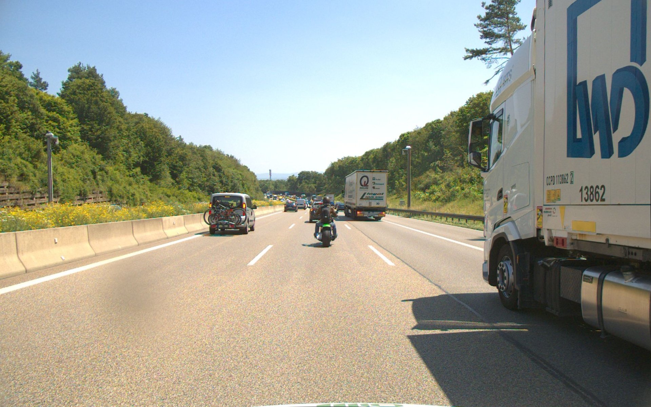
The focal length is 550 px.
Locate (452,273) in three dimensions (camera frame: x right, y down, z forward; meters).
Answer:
(2.68, 1.53, 12.08)

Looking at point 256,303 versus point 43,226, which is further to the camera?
point 43,226

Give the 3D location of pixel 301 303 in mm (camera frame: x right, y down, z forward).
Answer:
(-454, 1498, 8356)

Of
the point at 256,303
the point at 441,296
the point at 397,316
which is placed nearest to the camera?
the point at 397,316

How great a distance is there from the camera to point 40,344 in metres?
5.85

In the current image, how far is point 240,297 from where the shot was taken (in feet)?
28.6

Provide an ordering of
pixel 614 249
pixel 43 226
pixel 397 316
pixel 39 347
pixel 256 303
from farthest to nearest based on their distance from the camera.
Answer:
pixel 43 226, pixel 256 303, pixel 397 316, pixel 39 347, pixel 614 249

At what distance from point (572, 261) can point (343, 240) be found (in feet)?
51.0

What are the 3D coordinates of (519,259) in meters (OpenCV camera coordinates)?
(2.64, 0.80, 7.63)

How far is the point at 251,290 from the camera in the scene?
31.5ft

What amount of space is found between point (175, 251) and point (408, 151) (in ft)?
188

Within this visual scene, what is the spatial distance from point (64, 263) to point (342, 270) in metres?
6.56

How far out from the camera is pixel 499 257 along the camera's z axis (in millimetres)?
8436

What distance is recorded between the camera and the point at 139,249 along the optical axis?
17.3 m

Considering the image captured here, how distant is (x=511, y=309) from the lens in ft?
26.3

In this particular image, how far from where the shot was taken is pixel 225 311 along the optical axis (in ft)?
25.3

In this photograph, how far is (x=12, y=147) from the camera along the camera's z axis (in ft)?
184

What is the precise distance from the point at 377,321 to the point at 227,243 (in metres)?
13.5

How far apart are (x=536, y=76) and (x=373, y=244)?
43.5ft

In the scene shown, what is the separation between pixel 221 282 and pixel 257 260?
3.87 m

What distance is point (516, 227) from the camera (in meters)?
7.92

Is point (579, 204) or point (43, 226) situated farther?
point (43, 226)

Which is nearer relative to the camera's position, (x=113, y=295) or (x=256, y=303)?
(x=256, y=303)
